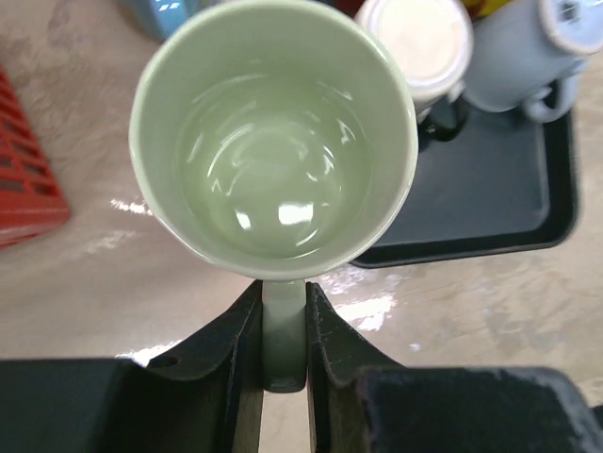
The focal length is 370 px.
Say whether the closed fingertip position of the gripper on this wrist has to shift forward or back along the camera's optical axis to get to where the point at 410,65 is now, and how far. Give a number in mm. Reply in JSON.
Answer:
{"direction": "forward", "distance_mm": 92}

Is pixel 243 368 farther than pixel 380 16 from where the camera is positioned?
No

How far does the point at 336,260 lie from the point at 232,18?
83 millimetres

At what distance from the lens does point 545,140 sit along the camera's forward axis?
349mm

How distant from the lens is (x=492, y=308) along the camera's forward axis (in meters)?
0.34

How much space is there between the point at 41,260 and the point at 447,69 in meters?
0.33

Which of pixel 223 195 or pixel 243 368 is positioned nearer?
pixel 243 368

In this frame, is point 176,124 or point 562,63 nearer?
point 176,124

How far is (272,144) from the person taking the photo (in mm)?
159

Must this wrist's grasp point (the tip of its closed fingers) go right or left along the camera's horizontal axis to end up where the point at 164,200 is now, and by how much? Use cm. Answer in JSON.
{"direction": "left", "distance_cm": 3.5}

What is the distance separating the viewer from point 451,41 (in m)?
0.24

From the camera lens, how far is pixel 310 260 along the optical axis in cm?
11.5

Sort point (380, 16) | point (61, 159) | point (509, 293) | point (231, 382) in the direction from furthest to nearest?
point (509, 293), point (61, 159), point (380, 16), point (231, 382)

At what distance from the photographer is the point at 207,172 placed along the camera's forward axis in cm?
15.0

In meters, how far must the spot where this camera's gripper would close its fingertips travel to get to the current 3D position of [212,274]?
0.17

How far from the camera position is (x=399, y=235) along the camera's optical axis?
0.33 m

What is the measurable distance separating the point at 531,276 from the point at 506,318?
48mm

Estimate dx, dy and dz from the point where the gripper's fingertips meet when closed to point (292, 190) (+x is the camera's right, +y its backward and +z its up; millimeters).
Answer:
(2, -11, 41)

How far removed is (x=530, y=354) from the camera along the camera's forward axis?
13.87 inches

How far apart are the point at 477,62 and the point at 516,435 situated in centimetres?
34.6

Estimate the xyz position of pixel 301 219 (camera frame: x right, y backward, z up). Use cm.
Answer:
(-0.2, -15.8, 0.4)

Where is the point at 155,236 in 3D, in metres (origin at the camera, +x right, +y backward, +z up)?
(-0.123, -0.296, -0.006)

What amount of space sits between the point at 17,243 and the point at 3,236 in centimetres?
8.7

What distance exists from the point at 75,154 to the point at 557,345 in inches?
18.39

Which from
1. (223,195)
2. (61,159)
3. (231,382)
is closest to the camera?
(231,382)

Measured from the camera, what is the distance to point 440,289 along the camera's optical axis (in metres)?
0.34

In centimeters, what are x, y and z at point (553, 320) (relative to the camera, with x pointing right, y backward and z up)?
(24.1, -35.6, -8.9)
